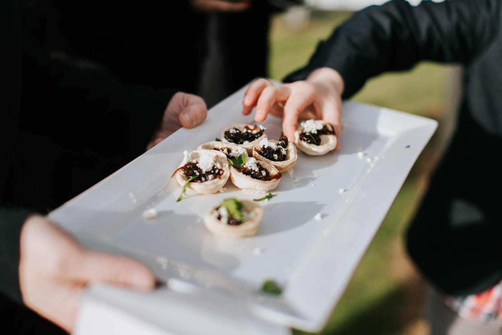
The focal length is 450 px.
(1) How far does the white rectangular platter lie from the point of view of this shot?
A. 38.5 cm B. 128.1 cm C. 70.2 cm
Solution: A.
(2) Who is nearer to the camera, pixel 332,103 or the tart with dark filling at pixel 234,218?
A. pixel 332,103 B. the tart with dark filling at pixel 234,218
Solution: B.
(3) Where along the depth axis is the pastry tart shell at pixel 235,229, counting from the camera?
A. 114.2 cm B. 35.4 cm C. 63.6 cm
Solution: B.
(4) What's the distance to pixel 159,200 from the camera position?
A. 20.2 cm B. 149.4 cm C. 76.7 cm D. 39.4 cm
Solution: D.
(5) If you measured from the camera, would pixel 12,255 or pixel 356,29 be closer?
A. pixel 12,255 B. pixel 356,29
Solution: A.
